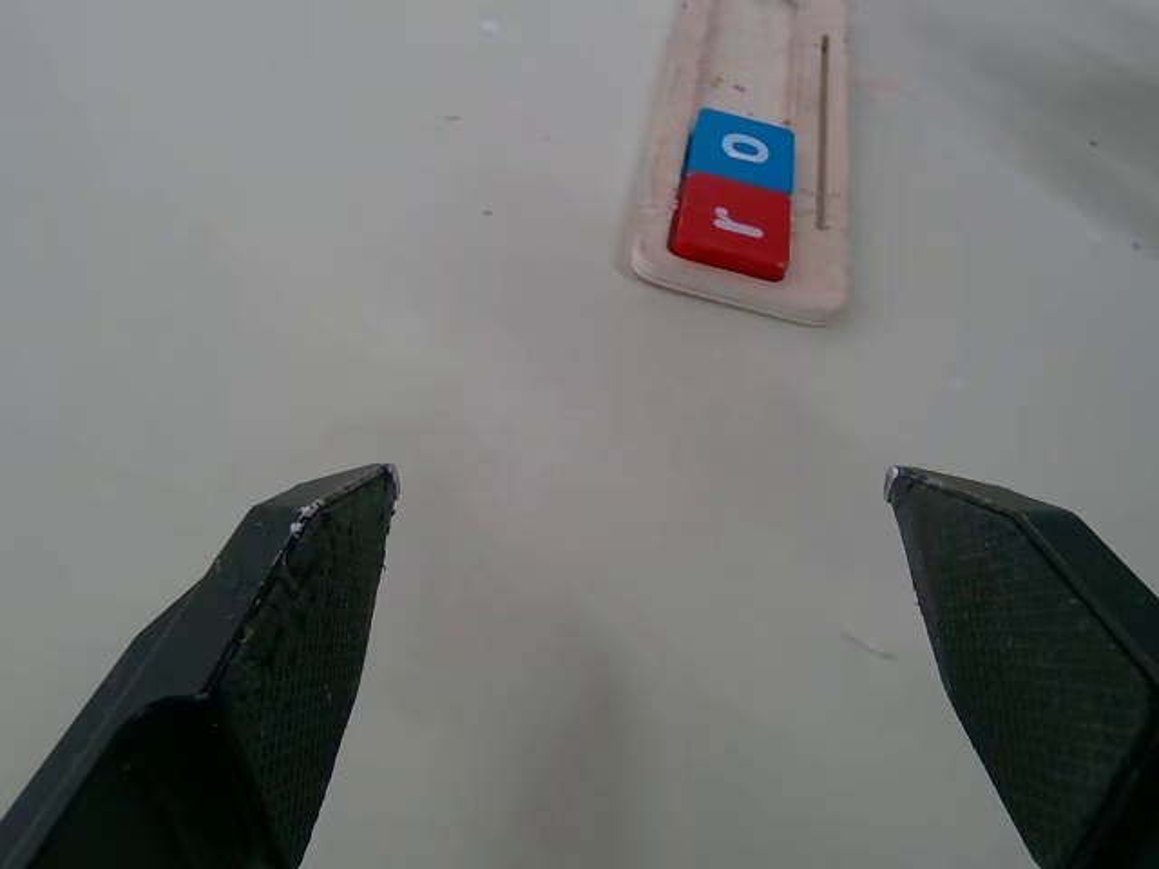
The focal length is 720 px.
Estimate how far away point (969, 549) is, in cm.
8.1
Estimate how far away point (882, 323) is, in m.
0.195
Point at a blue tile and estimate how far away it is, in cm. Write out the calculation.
Position in the image: (743, 149)
Endpoints: (693, 139), (794, 161)
Span in the image = sqrt((794 - 693)**2 + (161 - 139)**2) = 103 px
Real span ~ 3.1 cm
Depth = focal length * real span / span in the image = 720 * 3.1 / 103 = 21.7 cm
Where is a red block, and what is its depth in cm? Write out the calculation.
Position in the image: (730, 225)
Endpoints: (678, 211), (790, 240)
Span in the image = sqrt((790 - 678)**2 + (240 - 211)**2) = 116 px
Real span ~ 3.2 cm
Depth = focal length * real span / span in the image = 720 * 3.2 / 116 = 19.9 cm
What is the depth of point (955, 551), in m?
0.084
